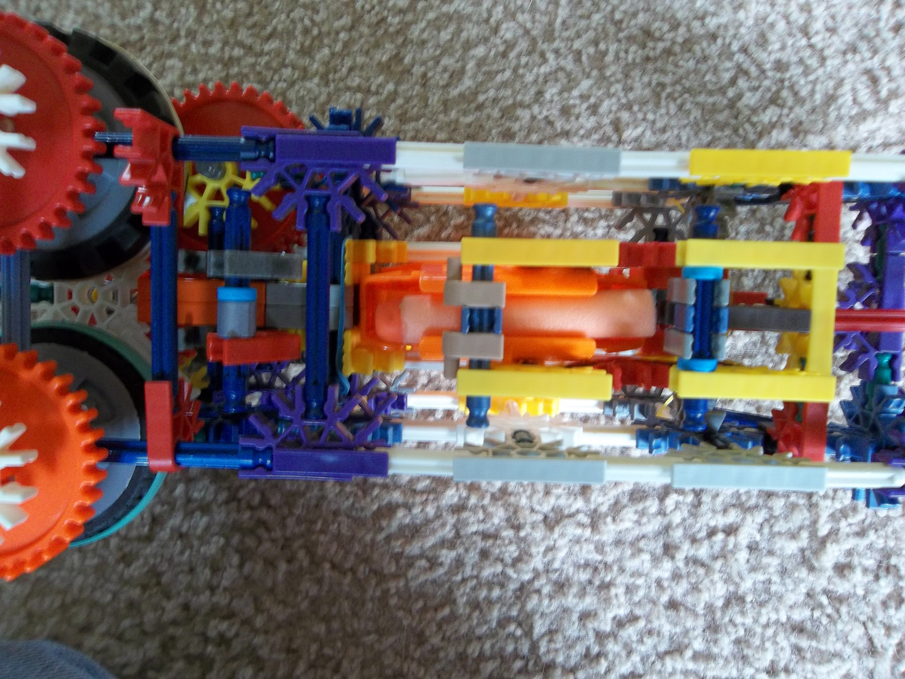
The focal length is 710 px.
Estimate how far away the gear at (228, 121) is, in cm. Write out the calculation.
Endpoints: (252, 85), (252, 249)
Real size ≈ 4.7 cm
Apparent size = 249 - 85 = 164 px
Depth = focal length · real size / apparent size = 710 · 4.7 / 164 = 20.3 cm
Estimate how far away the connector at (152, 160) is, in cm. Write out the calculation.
Endpoints: (144, 111), (150, 226)
Real size ≈ 2.7 cm
Apparent size = √((150 - 144)² + (226 - 111)²) = 115 px
Depth = focal length · real size / apparent size = 710 · 2.7 / 115 = 16.7 cm
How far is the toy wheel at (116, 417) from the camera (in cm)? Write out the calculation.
Endpoints: (62, 323), (105, 537)
Real size ≈ 6.0 cm
Apparent size = √((105 - 62)² + (537 - 323)²) = 218 px
Depth = focal length · real size / apparent size = 710 · 6.0 / 218 = 19.5 cm
